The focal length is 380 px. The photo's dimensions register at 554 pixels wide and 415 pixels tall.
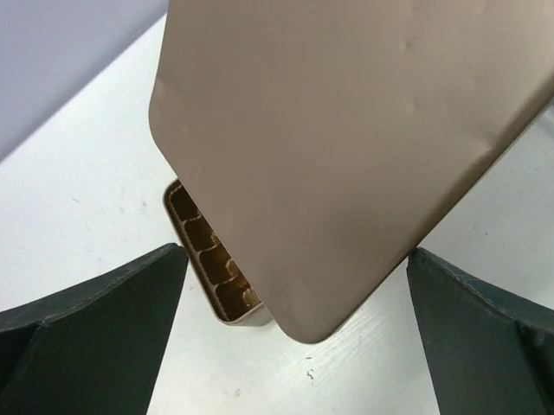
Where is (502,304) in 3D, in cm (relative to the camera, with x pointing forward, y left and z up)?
(8.2, -5.2, -2.3)

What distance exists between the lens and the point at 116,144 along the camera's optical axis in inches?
23.04

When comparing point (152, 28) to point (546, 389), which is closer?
point (546, 389)

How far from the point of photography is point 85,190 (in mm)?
582

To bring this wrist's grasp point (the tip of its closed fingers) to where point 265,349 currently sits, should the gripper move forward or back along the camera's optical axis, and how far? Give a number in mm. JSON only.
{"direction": "forward", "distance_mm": 245}

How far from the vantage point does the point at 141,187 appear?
537 millimetres

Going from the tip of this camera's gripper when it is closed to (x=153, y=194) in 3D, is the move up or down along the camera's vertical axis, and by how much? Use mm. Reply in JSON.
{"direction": "up", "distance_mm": 37}

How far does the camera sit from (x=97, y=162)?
59.1cm

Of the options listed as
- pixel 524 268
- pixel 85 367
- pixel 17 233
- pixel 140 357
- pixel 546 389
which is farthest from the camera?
pixel 17 233

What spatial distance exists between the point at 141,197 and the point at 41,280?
7.68 inches

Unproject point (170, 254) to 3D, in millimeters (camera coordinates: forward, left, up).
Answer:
(138, 38, -17)

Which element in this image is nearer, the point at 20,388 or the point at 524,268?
the point at 20,388

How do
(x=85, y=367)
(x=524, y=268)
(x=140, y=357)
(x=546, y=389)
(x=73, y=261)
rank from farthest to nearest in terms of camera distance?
(x=73, y=261) → (x=524, y=268) → (x=140, y=357) → (x=85, y=367) → (x=546, y=389)

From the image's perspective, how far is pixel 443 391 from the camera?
105mm

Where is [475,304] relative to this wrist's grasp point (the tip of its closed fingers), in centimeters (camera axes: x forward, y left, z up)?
(-6.5, -4.0, -0.4)

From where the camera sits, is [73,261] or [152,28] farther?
[152,28]

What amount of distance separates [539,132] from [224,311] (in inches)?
14.06

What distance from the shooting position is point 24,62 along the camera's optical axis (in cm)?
60.2

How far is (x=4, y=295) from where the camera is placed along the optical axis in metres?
0.581

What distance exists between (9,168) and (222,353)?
1.733 feet

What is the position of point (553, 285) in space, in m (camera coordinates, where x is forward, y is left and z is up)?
(0.304, -0.241, -0.068)

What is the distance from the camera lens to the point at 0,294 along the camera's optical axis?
1.923ft

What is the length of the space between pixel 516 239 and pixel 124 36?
65.1 cm

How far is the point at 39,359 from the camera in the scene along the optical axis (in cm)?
7.3

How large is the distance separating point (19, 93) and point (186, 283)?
0.443 m

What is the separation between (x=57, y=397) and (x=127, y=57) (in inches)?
26.19

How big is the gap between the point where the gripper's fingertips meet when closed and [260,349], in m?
0.282
